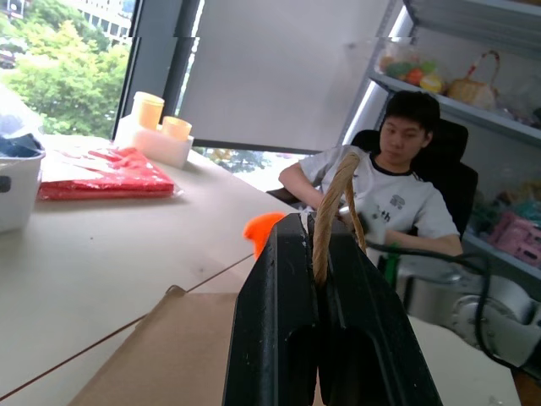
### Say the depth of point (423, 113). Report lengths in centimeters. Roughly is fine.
105cm

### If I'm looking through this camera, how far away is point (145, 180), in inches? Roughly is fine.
21in

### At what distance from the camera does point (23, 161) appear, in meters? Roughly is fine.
0.32m

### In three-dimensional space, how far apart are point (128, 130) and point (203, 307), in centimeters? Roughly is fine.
47cm

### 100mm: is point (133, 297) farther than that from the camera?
yes

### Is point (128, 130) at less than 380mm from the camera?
no

